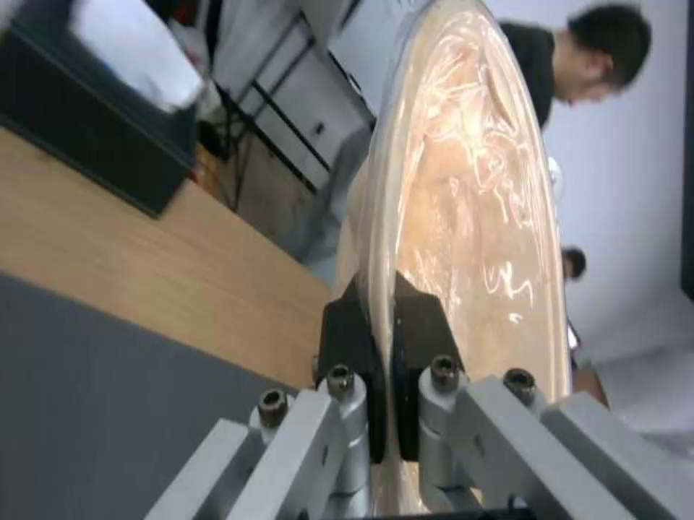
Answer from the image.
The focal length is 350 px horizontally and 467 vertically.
**Question:** Which is nearer to us in this shot, the spot at (467, 240) or the spot at (129, 360)?
(1) the spot at (129, 360)
(2) the spot at (467, 240)
**Answer:** (2) the spot at (467, 240)

**Question:** How far does the camera sit from the spot at (356, 71)?
(1) 56 cm
(2) 247 cm
(3) 117 cm
**Answer:** (2) 247 cm

**Question:** the depth at the spot at (210, 151)?
(1) 213 cm
(2) 311 cm
**Answer:** (1) 213 cm

**Question:** Find the depth of the spot at (233, 287).
(1) 27 cm
(2) 109 cm
(3) 55 cm
(4) 14 cm
**Answer:** (3) 55 cm

**Question:** Need to know the nearer one: the spot at (22, 336) or the spot at (481, 292).
(1) the spot at (22, 336)
(2) the spot at (481, 292)
**Answer:** (2) the spot at (481, 292)

